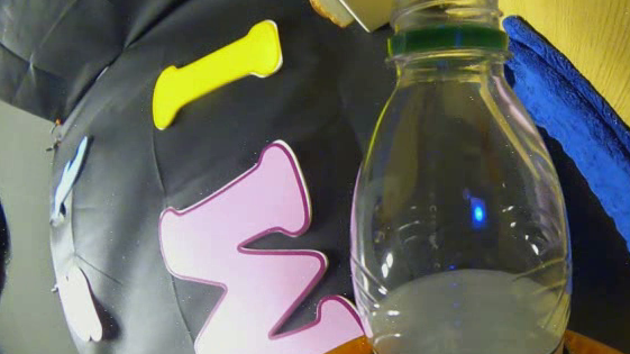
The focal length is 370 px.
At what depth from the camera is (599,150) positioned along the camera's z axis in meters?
0.233

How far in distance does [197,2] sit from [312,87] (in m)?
0.487

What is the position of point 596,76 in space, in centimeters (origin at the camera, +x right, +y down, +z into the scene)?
(19.7, -8.6, 19.6)

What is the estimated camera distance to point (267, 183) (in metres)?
0.504

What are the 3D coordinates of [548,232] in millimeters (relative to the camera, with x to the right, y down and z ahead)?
(56, 16, 76)

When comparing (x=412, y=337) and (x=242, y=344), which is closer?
(x=412, y=337)

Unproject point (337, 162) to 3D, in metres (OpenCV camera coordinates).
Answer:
(0.029, -0.021, 0.480)

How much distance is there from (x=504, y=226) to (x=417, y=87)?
4.5 centimetres

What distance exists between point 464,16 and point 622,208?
0.297 m

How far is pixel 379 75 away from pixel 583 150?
0.321 m

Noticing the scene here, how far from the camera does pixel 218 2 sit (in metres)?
0.747

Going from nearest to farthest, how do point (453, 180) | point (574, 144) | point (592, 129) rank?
point (453, 180) → point (592, 129) → point (574, 144)

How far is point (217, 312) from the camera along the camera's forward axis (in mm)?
478

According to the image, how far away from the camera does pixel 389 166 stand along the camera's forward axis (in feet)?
0.293

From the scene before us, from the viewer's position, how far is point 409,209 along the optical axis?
0.083 metres

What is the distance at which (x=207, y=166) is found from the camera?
0.583 metres

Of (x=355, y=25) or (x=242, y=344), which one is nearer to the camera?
(x=242, y=344)

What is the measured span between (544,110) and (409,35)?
32.1cm

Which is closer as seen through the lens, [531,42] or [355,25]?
[531,42]

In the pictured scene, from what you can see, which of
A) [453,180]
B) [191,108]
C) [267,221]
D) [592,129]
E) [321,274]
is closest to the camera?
[453,180]

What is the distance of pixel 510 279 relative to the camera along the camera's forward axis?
0.243 feet

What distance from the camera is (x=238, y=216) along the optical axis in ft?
1.670

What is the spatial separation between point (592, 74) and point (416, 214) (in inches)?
9.18
